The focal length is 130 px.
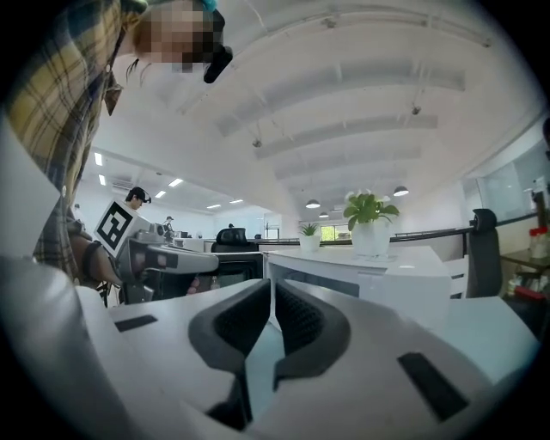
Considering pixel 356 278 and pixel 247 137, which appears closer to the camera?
pixel 356 278

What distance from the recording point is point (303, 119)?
2581mm

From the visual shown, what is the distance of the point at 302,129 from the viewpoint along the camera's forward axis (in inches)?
113.33

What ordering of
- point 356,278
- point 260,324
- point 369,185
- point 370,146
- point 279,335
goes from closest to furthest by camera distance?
point 260,324, point 356,278, point 279,335, point 370,146, point 369,185

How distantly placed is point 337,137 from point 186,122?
3.710m

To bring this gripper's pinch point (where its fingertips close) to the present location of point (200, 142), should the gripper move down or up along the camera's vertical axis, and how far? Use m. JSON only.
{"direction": "up", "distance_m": 1.748}

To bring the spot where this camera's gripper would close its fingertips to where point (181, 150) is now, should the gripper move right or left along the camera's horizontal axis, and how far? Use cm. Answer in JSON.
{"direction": "left", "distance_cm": 191.7}

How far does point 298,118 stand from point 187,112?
247.7 centimetres

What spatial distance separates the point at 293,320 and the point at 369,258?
0.203 metres

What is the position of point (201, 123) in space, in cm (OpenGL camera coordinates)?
(-169.8, 216.5, -237.5)

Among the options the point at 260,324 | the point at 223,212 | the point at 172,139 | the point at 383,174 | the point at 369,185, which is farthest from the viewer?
the point at 223,212

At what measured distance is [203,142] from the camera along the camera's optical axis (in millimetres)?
2518

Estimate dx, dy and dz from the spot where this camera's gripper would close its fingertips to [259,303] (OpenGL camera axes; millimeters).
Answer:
(-5, -12, 20)

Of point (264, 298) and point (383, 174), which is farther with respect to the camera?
point (383, 174)

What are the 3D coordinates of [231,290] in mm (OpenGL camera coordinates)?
(-29, -50, -78)

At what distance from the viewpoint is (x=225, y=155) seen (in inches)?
120.15

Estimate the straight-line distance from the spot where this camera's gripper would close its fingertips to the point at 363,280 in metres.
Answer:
0.159

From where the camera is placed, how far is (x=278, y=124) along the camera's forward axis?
271.6 cm

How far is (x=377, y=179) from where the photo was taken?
4023 millimetres

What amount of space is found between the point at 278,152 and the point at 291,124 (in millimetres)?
995

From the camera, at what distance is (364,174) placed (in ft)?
13.061

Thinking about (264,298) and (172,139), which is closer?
(264,298)

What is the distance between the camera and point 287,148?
3.468m

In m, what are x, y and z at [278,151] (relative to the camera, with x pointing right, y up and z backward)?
(0.110, 1.929, -3.590)

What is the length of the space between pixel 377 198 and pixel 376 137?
13.353 feet

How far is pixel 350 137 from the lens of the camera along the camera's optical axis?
2.888 m

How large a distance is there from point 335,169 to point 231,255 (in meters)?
4.718
